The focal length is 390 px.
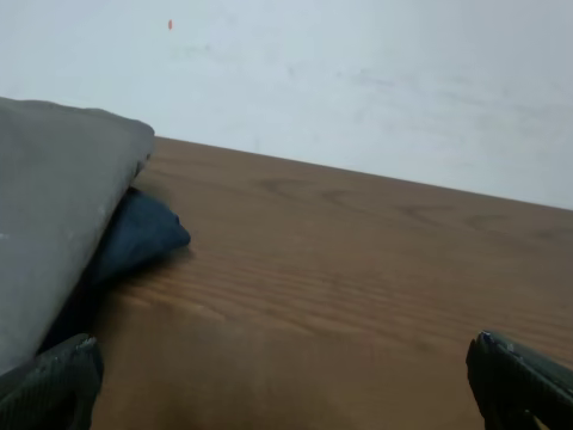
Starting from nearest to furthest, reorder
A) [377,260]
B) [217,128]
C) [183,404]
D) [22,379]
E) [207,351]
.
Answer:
1. [22,379]
2. [183,404]
3. [207,351]
4. [377,260]
5. [217,128]

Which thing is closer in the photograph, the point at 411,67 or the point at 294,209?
the point at 294,209

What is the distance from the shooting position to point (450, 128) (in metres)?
0.580

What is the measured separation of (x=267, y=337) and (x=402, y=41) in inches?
17.12

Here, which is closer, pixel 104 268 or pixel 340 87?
pixel 104 268

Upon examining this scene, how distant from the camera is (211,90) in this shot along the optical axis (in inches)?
22.72

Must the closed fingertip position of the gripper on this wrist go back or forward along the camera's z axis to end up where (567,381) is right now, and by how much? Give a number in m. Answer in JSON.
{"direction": "back", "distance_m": 0.027}

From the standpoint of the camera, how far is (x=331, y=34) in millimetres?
529

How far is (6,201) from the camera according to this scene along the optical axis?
214 mm

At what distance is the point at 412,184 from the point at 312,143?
0.565ft

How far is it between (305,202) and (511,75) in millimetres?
342

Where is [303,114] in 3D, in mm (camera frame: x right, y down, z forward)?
(26, -152, 584)

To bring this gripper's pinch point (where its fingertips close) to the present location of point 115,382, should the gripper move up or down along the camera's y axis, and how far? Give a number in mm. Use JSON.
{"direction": "down", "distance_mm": 78}

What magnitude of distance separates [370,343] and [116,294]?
216mm

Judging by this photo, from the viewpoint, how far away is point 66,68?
0.575 meters

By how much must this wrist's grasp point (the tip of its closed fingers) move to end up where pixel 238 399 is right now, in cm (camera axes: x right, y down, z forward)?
(-3.2, 9.1, 16.6)

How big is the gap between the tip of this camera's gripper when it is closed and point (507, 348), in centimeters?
5.0

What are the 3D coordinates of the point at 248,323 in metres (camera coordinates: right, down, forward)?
(-0.031, 0.089, 0.321)

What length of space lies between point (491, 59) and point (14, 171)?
0.568 m

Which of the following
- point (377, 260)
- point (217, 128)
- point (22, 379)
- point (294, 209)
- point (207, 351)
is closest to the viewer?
point (22, 379)

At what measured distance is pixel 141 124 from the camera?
36.5cm

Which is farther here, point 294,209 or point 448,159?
point 448,159

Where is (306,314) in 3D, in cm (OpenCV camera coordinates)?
(1.7, 8.7, 33.9)

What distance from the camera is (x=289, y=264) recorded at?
39.5cm

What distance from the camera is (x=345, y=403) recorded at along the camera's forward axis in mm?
273

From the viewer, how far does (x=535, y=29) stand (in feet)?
1.669

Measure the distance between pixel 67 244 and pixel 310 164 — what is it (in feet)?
1.474
